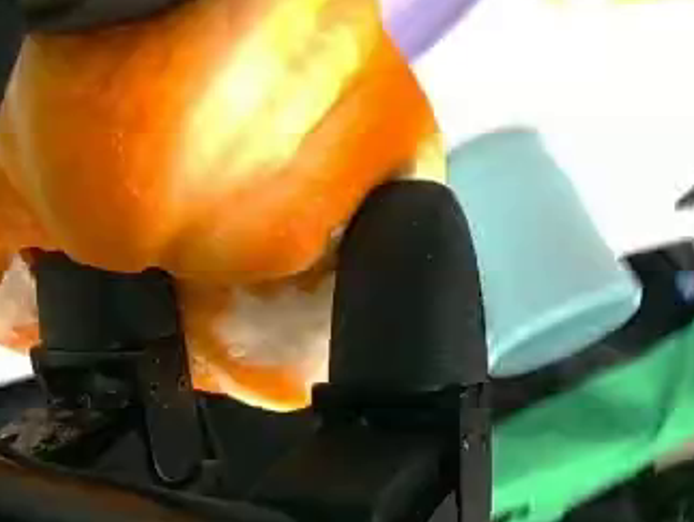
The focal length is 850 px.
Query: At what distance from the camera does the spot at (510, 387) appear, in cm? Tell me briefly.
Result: Around 92.5 cm.
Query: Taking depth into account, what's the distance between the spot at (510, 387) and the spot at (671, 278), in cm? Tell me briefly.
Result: Estimated: 28.4 cm.
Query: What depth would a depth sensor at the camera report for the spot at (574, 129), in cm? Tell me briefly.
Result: The spot at (574, 129) sits about 41.9 cm away.
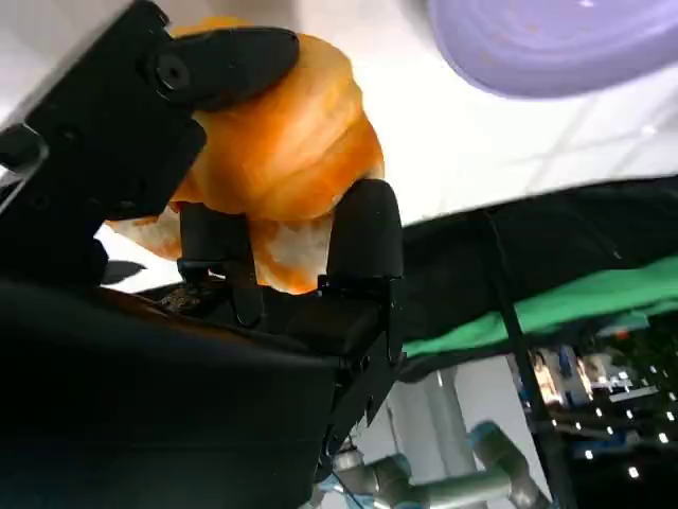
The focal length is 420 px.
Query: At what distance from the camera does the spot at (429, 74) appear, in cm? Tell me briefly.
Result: Around 22.6 cm.
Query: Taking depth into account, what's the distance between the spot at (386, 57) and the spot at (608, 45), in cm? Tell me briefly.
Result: Estimated: 11.3 cm.
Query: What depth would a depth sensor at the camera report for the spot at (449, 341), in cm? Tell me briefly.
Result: The spot at (449, 341) sits about 80.6 cm away.
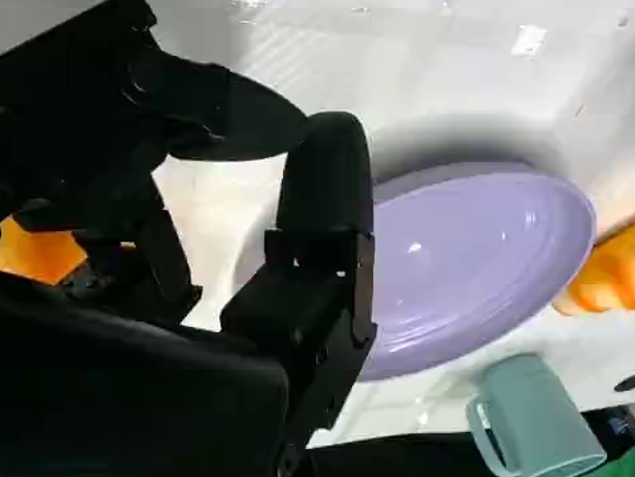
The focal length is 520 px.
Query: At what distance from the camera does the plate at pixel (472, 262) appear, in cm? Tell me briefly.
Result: Around 31.3 cm.
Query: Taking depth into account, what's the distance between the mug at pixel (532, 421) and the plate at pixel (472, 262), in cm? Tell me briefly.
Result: Estimated: 18.5 cm.
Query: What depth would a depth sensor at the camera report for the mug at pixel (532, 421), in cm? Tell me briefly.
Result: The mug at pixel (532, 421) sits about 41.6 cm away.
